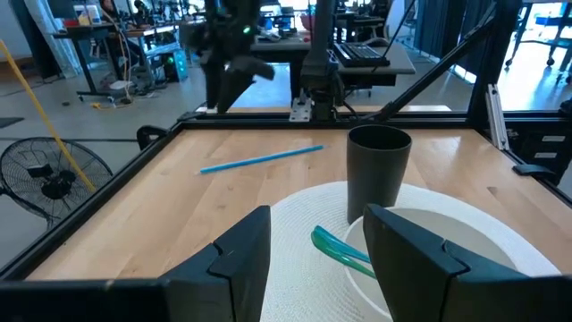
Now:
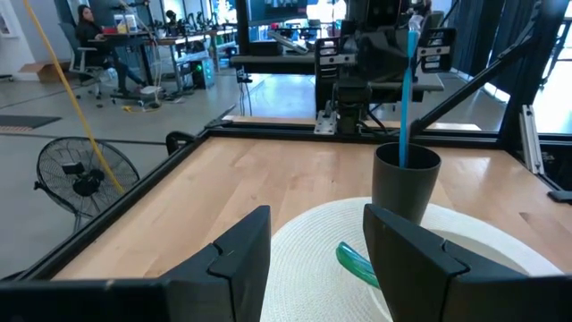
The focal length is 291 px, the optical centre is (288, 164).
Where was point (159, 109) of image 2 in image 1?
[131, 105]
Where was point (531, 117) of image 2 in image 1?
[496, 96]
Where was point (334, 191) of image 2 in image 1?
[311, 177]
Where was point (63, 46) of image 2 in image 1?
[19, 41]
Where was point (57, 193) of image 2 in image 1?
[25, 198]
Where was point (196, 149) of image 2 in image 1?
[169, 143]
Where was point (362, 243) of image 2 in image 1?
[339, 227]
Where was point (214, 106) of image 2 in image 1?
[190, 100]
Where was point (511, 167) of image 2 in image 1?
[480, 145]
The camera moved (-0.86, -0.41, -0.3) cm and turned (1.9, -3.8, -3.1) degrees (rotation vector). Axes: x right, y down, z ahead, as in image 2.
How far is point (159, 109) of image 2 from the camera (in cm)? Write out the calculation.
Match in image 1: (131, 105)
Lens distortion: small
Corrected for the turn = (131, 105) rotated by (-1.9, 3.8, 3.1) degrees = (159, 109)
Disparity in x = 159 - 159 = 0 px, too small to triangulate
Depth ≈ 393.4 cm
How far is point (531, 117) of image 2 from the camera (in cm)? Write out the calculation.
Match in image 1: (496, 96)
Lens distortion: small
Corrected for the turn = (496, 96) rotated by (-1.9, 3.8, 3.1) degrees = (528, 115)
Disparity in x = 528 - 531 = -3 px, too small to triangulate
Depth ≈ 59.6 cm
